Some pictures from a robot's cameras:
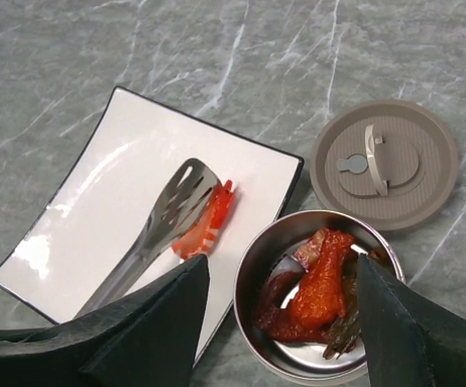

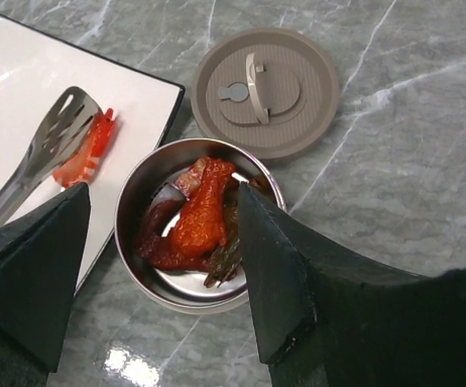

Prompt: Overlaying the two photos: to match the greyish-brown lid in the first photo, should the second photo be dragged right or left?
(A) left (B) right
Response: (B) right

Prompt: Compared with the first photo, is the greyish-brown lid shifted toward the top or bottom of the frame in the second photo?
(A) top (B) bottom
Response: (A) top

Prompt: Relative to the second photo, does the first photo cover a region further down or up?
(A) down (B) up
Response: (B) up

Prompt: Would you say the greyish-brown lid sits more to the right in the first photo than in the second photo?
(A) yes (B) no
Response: (A) yes

